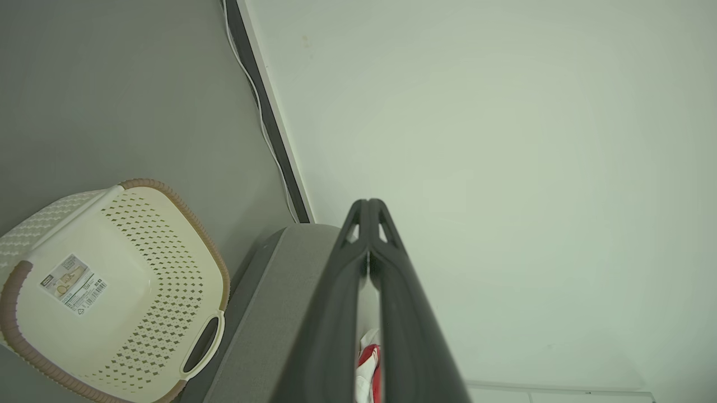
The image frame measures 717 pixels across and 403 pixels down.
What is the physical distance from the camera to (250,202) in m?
0.79

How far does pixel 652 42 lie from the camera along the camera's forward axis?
1.786 feet

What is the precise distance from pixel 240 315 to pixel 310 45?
0.69 m

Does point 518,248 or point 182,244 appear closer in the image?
point 182,244

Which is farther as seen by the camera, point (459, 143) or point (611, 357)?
point (611, 357)

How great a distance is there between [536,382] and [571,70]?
1622 millimetres

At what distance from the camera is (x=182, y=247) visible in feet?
1.48

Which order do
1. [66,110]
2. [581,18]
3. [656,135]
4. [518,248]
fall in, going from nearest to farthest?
[66,110] → [581,18] → [656,135] → [518,248]

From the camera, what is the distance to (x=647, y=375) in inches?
45.96

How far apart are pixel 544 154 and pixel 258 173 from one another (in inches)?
32.61

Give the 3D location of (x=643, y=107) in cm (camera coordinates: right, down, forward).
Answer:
(68.2, -20.2, 62.3)

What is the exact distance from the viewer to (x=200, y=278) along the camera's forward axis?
48.4 cm

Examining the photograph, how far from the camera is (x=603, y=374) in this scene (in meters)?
1.27

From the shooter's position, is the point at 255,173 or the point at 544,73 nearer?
the point at 544,73

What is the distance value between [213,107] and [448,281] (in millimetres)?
1024

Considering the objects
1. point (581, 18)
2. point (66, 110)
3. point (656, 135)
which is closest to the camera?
point (66, 110)

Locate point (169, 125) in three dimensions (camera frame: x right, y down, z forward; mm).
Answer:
(-389, -134, 538)

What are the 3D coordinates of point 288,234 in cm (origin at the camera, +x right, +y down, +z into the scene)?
(-20.5, 12.3, 76.6)

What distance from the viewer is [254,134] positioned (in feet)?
2.68

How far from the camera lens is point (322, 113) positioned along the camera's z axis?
81.4cm

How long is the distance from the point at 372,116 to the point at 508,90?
0.36 meters

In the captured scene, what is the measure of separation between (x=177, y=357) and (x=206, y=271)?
137 mm

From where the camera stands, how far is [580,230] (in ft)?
2.78
